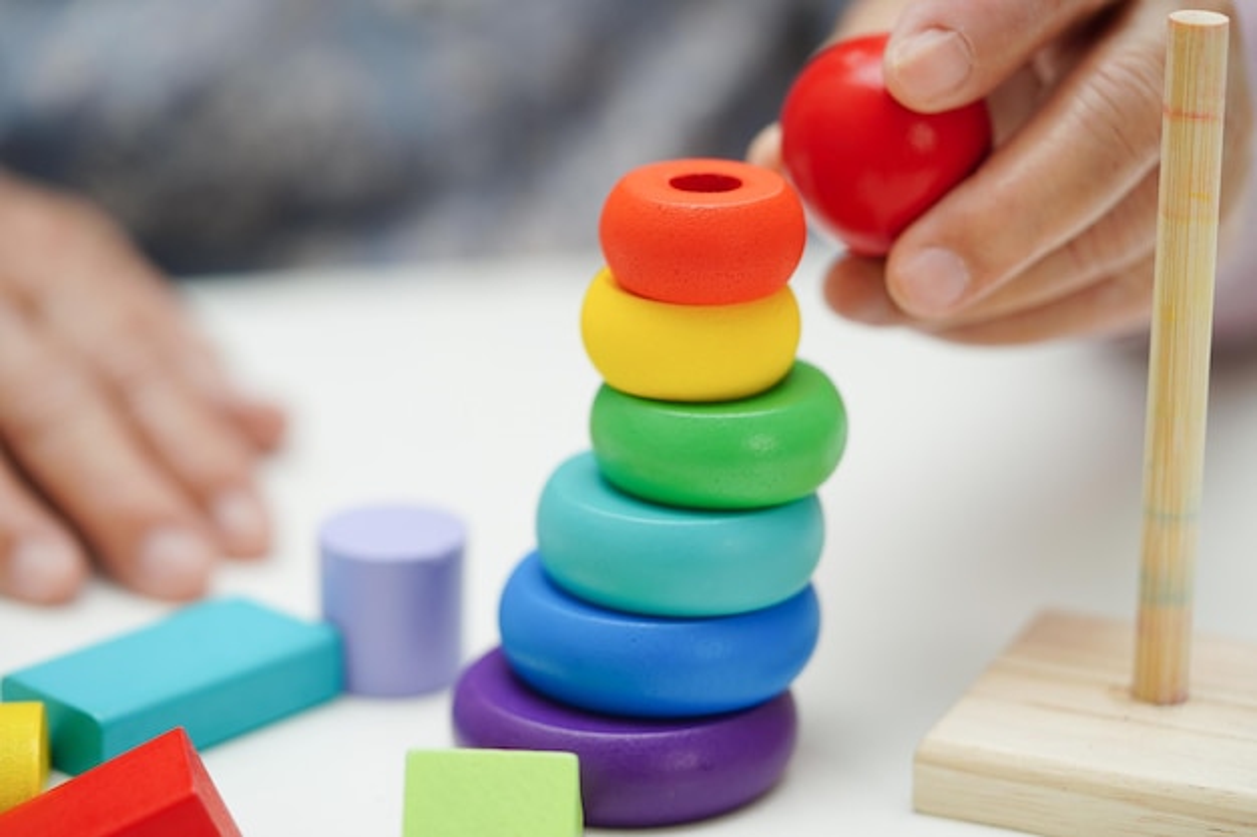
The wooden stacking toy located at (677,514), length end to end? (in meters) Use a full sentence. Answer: The physical length of the wooden stacking toy located at (677,514) comes to roughly 0.132 meters.
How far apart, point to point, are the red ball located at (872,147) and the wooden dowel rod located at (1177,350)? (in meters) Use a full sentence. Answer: Measured point to point, the red ball located at (872,147) and the wooden dowel rod located at (1177,350) are 0.075 meters apart.
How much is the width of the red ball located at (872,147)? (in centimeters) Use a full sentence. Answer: A gripper closing on the red ball located at (872,147) needs an opening of about 3.9 centimeters.
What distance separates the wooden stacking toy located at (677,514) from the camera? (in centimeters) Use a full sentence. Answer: The depth of the wooden stacking toy located at (677,514) is 55.4 centimeters.
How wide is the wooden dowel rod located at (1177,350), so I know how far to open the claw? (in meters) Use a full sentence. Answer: Side to side, the width of the wooden dowel rod located at (1177,350) is about 0.011 meters.
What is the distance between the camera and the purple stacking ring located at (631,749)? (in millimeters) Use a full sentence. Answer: In this image, the depth of the purple stacking ring located at (631,749) is roughly 553 millimeters.
